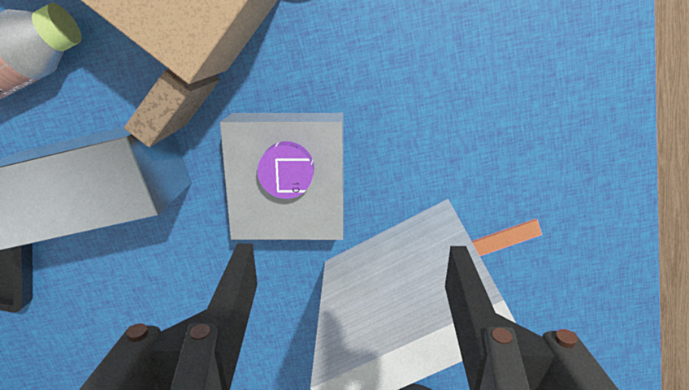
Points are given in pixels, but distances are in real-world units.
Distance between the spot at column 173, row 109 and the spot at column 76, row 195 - 4 inches
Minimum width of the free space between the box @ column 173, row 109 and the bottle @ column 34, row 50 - 3 inches
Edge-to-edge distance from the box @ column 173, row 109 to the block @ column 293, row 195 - 1 inch
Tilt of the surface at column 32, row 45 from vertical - 54 deg
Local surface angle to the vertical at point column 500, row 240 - 90 deg
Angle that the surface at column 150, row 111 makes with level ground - 0 deg
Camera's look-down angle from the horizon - 70 deg
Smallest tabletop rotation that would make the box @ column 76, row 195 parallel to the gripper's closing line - 14 deg
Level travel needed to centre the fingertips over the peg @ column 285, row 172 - 2 inches
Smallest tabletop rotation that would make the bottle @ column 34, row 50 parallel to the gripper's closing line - 24 deg
